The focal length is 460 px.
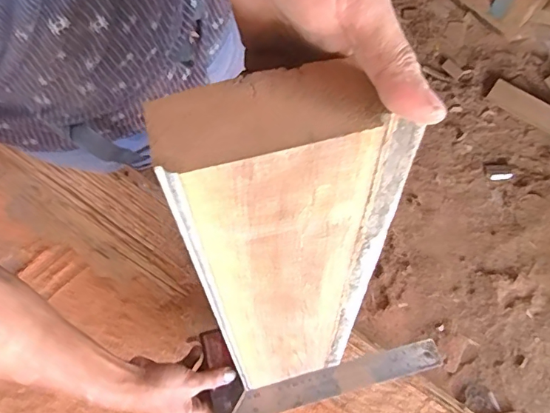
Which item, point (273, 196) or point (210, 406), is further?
point (210, 406)

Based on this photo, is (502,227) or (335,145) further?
(502,227)

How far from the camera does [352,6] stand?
0.650 feet

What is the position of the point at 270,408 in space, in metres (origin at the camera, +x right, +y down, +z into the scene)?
(-0.006, 0.247, 0.565)

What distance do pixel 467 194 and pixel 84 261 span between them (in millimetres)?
1048

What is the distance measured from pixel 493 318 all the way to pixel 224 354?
0.916 metres

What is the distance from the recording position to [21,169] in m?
0.706

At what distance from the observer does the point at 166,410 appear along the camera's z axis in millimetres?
515

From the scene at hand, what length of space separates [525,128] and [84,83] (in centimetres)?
132.5

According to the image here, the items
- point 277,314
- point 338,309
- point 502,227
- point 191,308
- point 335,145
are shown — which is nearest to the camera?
point 335,145

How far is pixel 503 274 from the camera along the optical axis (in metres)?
1.252

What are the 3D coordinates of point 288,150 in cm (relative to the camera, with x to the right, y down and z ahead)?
(0.6, -2.4, 20.0)

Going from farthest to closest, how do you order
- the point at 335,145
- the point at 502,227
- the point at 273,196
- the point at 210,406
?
the point at 502,227
the point at 210,406
the point at 273,196
the point at 335,145

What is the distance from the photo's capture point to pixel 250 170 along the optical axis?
0.204m

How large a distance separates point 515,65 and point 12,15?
1.400 m

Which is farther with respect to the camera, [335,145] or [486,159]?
[486,159]

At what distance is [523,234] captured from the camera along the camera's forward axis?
1.275 m

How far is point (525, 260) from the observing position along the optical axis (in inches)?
49.66

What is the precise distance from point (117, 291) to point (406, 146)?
55.0cm

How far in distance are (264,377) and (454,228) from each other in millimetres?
923

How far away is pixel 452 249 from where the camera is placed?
127.9 cm

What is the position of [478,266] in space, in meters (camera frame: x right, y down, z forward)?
(0.563, 0.166, 1.263)

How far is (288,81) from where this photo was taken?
0.222 metres
